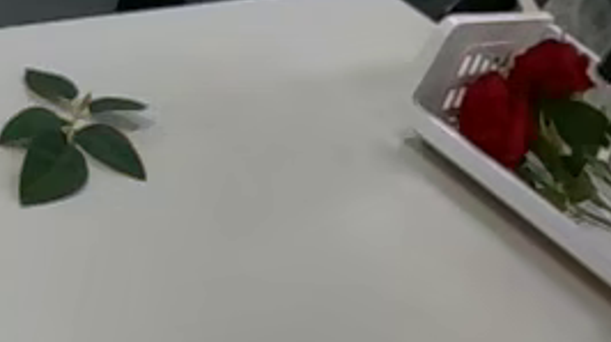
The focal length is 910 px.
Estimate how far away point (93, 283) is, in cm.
51.8
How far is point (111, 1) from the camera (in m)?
2.593
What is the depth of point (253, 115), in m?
0.771
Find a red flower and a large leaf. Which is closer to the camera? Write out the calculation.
Red flower: pixel (492, 115), depth: about 85.3 cm
Large leaf: pixel (106, 145), depth: about 62.3 cm
Comparison: 62.3 < 85.3
Answer: large leaf
